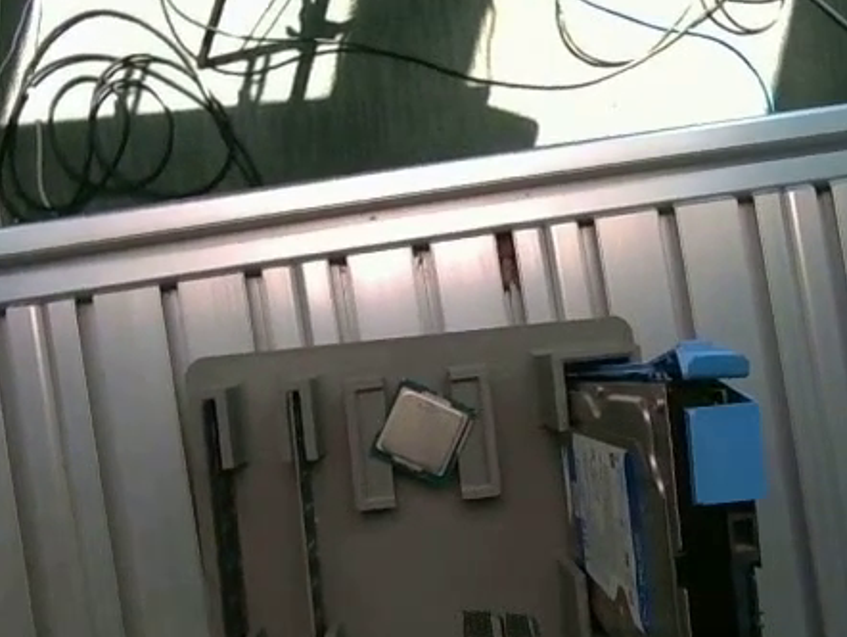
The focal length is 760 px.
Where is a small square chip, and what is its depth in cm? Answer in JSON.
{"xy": [424, 430], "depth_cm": 33.8}
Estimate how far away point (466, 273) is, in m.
0.361
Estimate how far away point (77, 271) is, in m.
0.355
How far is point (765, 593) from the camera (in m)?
0.363
